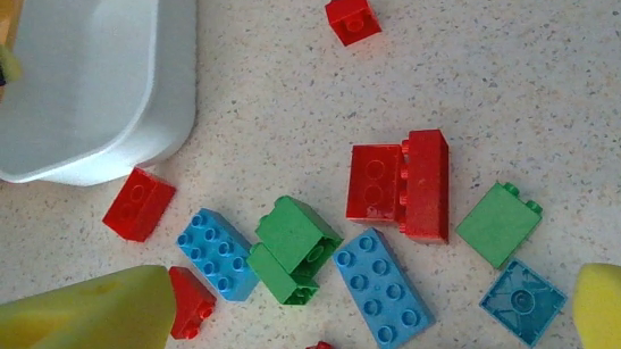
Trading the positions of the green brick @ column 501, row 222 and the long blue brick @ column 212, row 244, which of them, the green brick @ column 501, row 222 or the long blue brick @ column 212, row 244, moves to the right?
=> The long blue brick.
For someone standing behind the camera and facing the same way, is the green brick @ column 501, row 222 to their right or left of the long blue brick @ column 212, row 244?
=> Right.
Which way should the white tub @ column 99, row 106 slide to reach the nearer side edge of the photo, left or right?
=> Left.
